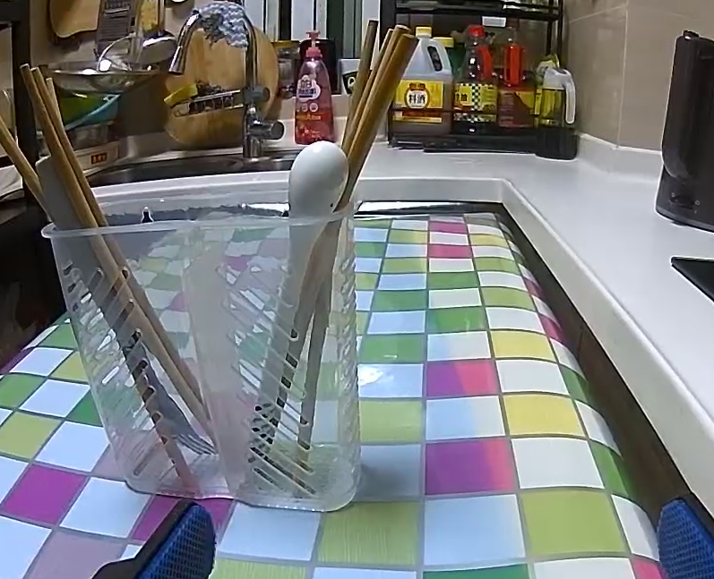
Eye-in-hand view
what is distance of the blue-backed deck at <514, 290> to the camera I don't see a blue-backed deck.
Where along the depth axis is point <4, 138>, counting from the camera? 21.6cm
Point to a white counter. <658, 323>
